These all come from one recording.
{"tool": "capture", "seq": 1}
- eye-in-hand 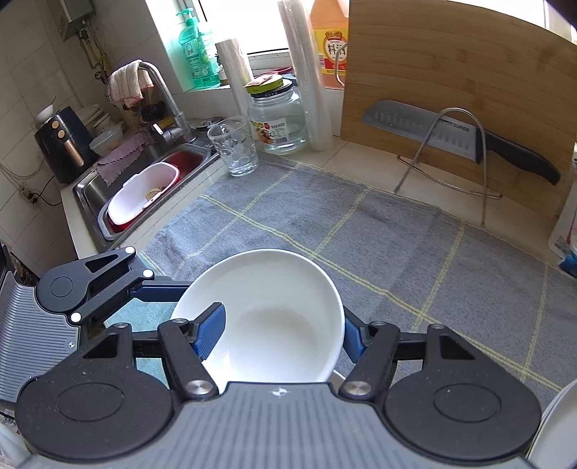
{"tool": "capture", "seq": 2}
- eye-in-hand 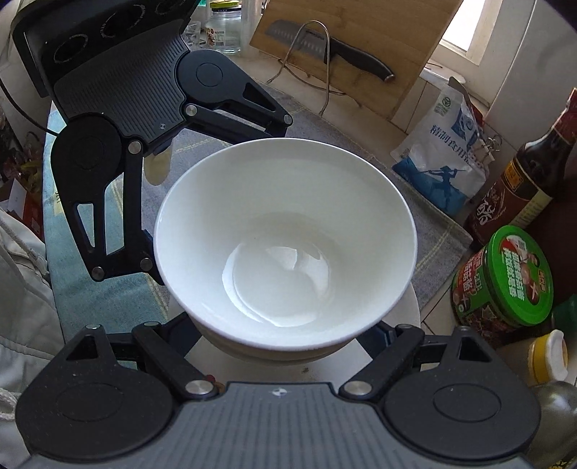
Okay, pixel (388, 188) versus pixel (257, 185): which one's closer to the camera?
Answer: pixel (388, 188)
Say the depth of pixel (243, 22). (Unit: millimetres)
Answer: ~463 mm
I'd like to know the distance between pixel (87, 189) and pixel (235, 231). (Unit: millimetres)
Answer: ~83 mm
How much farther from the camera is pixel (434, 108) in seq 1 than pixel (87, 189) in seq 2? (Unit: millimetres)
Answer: 171 mm
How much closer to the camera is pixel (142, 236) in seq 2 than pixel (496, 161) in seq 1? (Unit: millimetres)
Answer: 116 mm
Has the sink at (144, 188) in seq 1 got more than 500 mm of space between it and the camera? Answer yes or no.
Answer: yes
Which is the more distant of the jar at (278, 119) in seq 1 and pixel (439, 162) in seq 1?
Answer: the jar at (278, 119) in seq 1
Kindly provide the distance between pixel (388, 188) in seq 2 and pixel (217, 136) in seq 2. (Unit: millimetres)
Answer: ~103 mm
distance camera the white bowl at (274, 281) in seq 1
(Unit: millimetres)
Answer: ~155 mm
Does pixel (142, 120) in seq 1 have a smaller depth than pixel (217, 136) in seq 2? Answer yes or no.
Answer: no
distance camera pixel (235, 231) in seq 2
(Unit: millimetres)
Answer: ~140 mm
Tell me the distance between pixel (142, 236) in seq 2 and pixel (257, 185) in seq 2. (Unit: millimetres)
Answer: ~66 mm
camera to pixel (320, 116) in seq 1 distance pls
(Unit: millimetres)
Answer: ~447 mm
